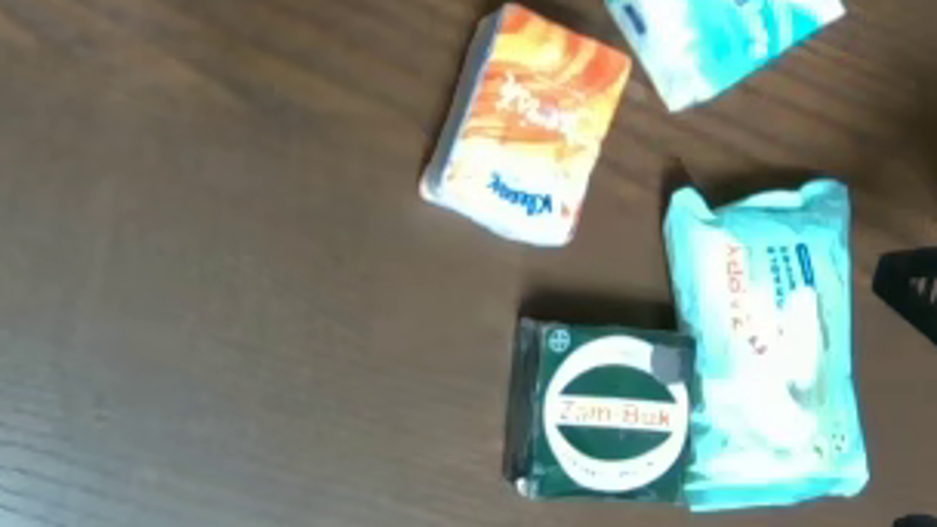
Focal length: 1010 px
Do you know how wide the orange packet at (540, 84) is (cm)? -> I'd put it at 5.5 cm.
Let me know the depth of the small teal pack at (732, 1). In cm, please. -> Close to 36.8 cm.
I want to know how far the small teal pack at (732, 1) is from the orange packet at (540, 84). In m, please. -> That's roughly 0.082 m.
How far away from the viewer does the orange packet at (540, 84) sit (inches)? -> Looks like 13.8 in.
